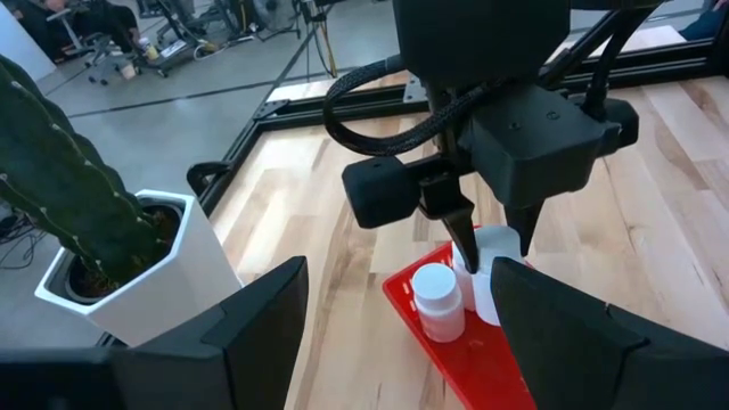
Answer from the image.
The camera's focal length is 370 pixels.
I'm trying to figure out how much farther back point <534, 242> is than point <31, 207>. Any idea? Report lengths in mm. Number only.
141
How much distance separates the camera from point <306, 183>? Report lengths in mm. Number only.
575
is point <324, 293> behind point <172, 145> depth-wise
(Y/N)
N.
How far is point <97, 83> from me, looking through this camera? Report lengths in mm. Number only.
4435
does the camera sit more than 620 mm from point <170, 206>
(Y/N)
N.
Any idea how far point <97, 83> is from point <534, 242>? Report lengths in mm. Number only.
5538
